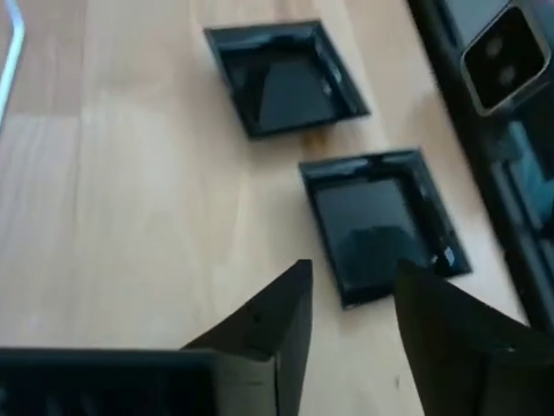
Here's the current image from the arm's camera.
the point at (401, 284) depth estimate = 9.2 cm.
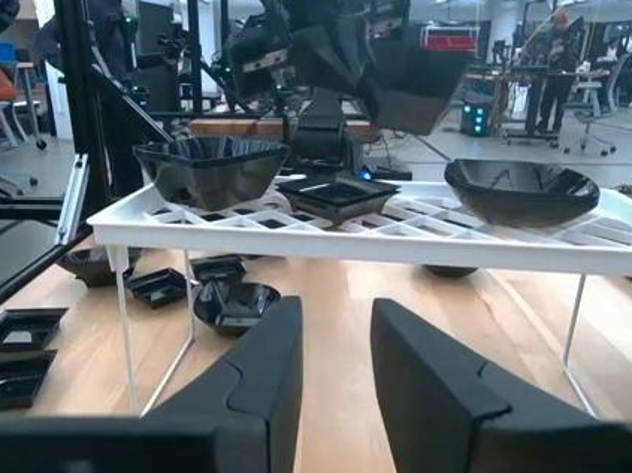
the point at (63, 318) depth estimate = 46.7 cm.
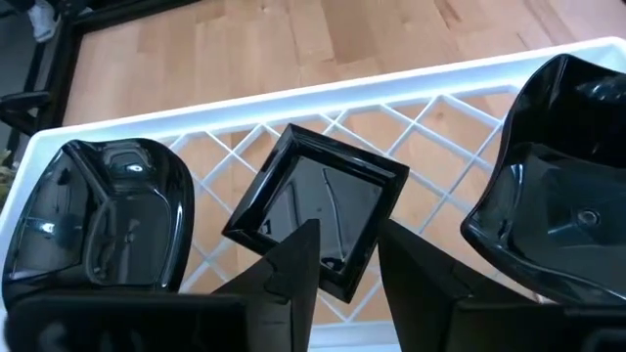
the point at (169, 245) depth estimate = 13.7 cm.
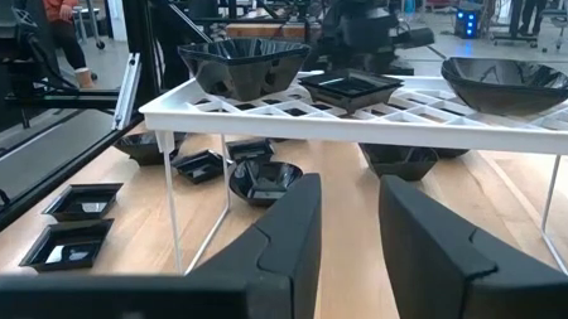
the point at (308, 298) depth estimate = 8.3 cm.
